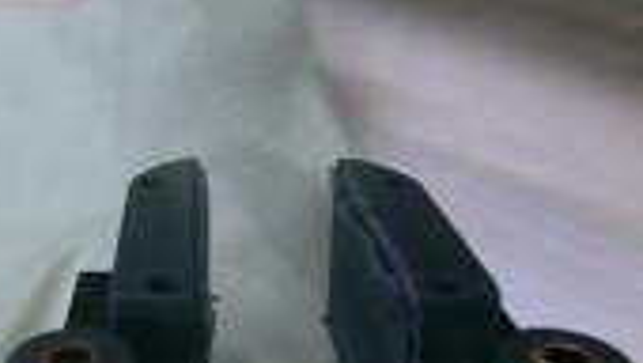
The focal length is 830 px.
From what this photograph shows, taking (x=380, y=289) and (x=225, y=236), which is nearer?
(x=380, y=289)

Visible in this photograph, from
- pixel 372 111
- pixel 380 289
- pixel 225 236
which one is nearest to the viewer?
pixel 380 289

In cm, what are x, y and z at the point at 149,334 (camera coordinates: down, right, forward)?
(1.3, -1.5, 7.0)

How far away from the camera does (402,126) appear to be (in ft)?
0.441

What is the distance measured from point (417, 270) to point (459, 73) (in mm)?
66

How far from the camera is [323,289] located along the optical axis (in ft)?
0.346

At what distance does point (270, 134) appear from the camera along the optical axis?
0.119 metres

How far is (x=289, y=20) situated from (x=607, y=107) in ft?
0.161

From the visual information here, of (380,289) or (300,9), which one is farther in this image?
(300,9)

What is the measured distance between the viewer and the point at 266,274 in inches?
4.27

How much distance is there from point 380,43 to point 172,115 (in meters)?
0.038

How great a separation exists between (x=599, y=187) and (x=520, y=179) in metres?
0.011

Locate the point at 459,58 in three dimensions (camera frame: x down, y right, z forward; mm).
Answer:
(-20, 22, 137)

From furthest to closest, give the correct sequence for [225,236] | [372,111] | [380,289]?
1. [372,111]
2. [225,236]
3. [380,289]

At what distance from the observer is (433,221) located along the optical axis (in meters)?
0.086

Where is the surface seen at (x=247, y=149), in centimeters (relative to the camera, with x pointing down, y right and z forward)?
(-0.5, -1.1, 11.9)

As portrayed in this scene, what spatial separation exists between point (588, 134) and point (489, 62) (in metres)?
0.019

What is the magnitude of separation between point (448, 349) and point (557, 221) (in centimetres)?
5.4

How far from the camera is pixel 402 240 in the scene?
0.270 feet

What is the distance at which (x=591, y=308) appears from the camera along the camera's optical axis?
11.6 centimetres

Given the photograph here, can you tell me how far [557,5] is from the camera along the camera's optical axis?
0.451ft

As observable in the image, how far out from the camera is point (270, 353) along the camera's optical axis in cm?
10.1
